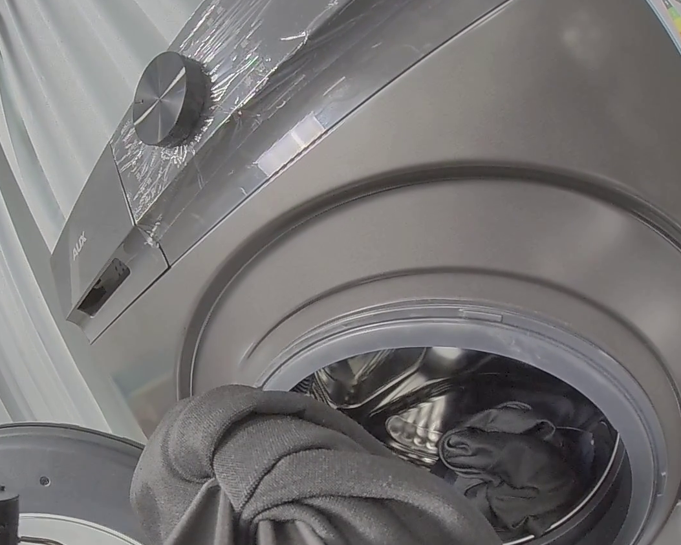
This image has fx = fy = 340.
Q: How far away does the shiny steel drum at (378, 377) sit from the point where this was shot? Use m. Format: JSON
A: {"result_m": 0.542}
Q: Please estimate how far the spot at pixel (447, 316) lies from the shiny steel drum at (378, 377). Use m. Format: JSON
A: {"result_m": 0.395}
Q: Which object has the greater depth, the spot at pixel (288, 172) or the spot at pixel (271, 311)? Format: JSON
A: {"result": "spot at pixel (271, 311)"}
